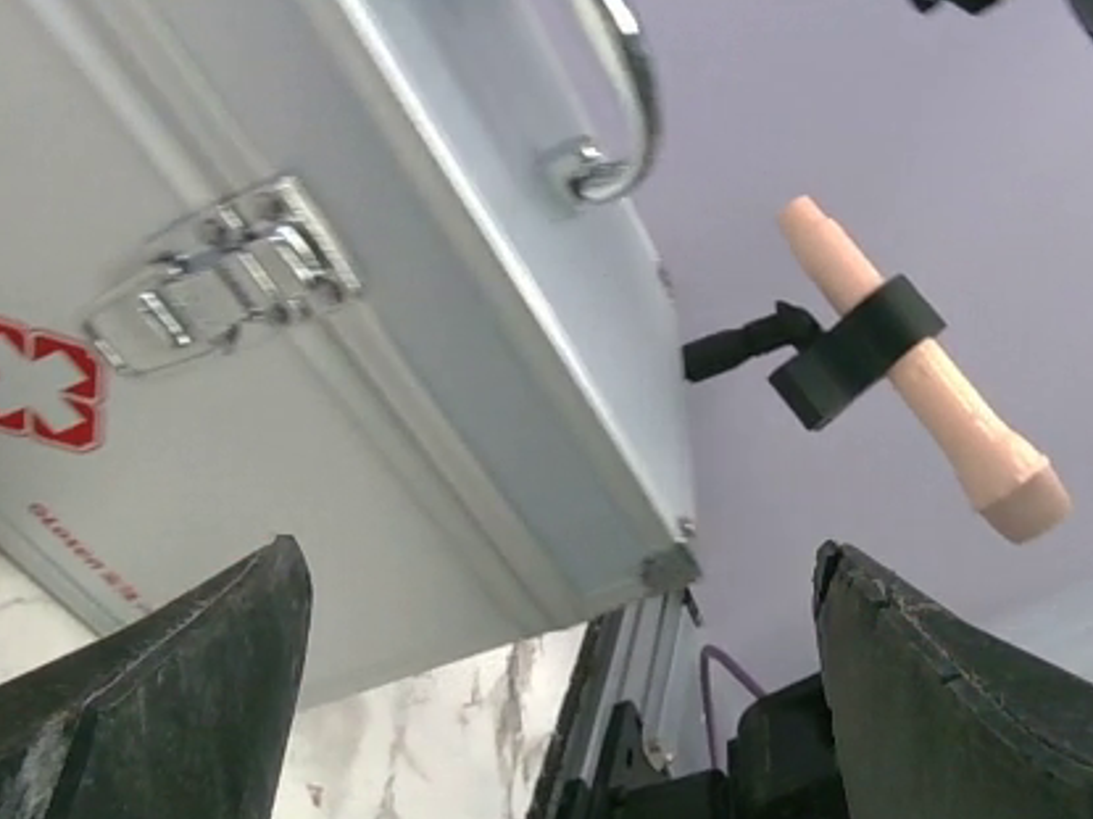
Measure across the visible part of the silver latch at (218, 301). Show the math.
Physical span ~ 2.7 cm
Edge pixels: (184, 220), (238, 346)
Apparent span = sqrt((238 - 184)**2 + (346 - 220)**2) = 137 px
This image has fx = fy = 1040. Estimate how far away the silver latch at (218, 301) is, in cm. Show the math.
Depth = focal length * physical span / apparent span = 1040 * 2.7 / 137 = 20.5 cm
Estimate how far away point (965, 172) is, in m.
0.684
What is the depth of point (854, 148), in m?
0.688
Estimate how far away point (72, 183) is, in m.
0.200
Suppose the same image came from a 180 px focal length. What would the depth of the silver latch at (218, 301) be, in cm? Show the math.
Depth = focal length * physical span / apparent span = 180 * 2.7 / 137 = 3.5 cm
